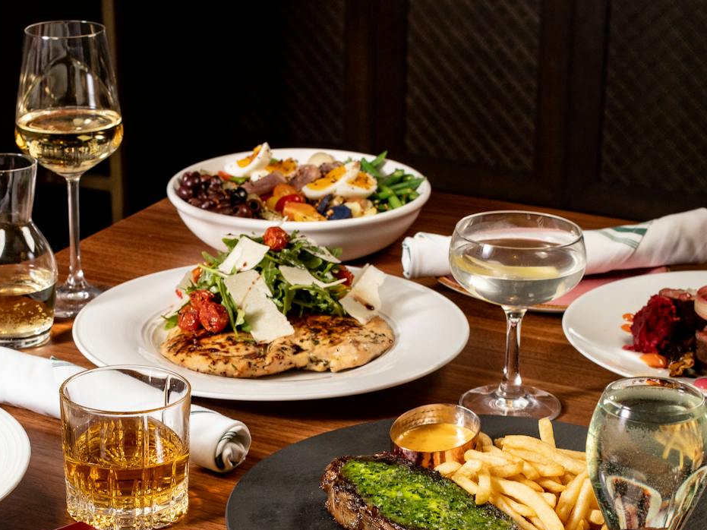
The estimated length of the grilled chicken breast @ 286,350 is 0.5ft.
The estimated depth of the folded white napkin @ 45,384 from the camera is 4.1ft.
